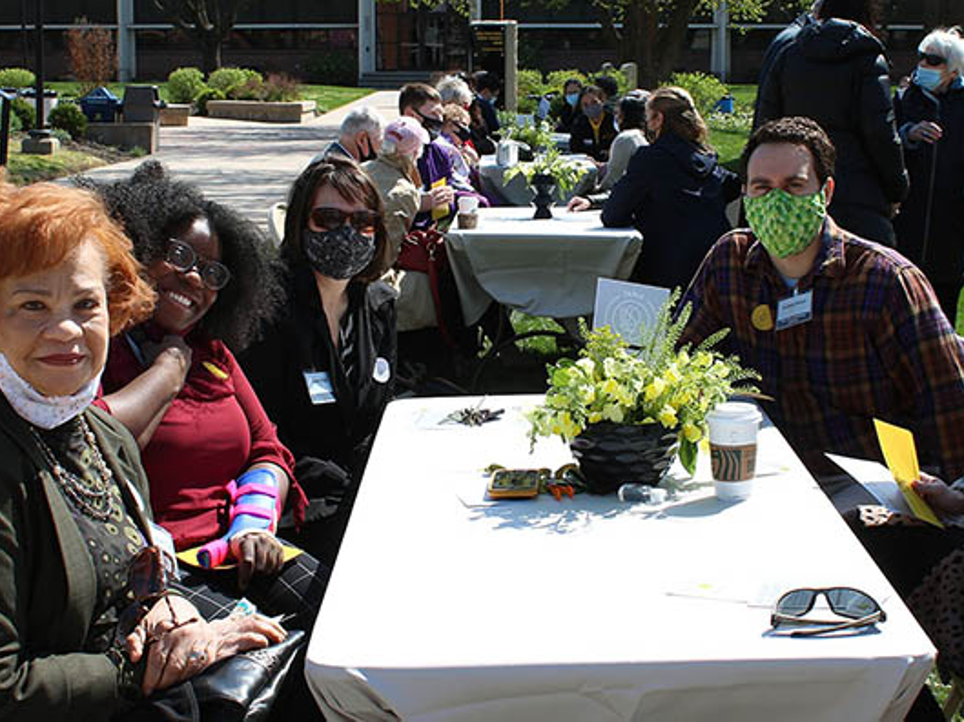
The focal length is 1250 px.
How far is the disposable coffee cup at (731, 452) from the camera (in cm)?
283.8
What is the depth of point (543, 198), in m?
8.211
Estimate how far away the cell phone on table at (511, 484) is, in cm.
293.4
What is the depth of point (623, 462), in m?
2.852
